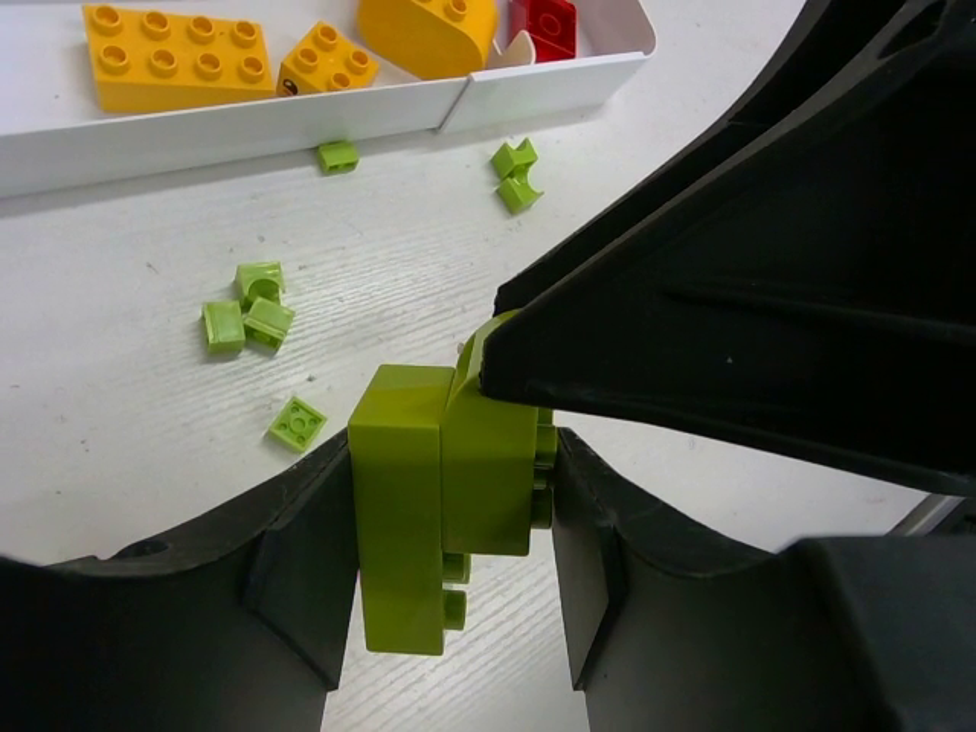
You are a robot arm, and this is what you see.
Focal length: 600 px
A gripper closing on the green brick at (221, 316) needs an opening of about 13 millimetres.
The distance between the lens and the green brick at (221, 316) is 220 millimetres.
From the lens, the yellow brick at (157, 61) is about 224 millimetres away.
